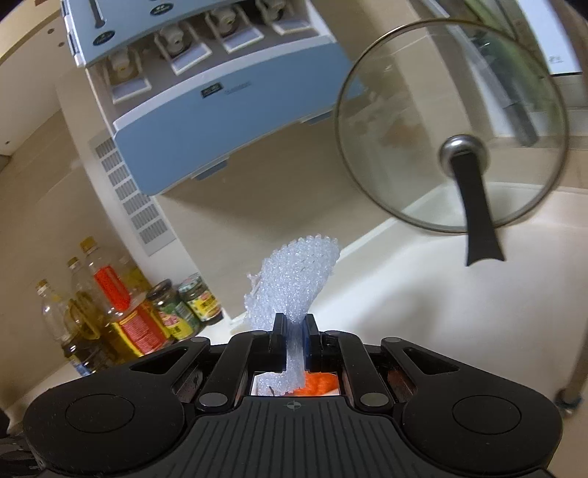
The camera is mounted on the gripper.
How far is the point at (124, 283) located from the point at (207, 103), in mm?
404

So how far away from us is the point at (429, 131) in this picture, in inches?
16.8

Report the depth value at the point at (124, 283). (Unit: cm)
47.8

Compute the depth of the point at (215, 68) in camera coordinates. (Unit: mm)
241

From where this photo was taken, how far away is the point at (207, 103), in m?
0.246

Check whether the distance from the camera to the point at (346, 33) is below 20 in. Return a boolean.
True

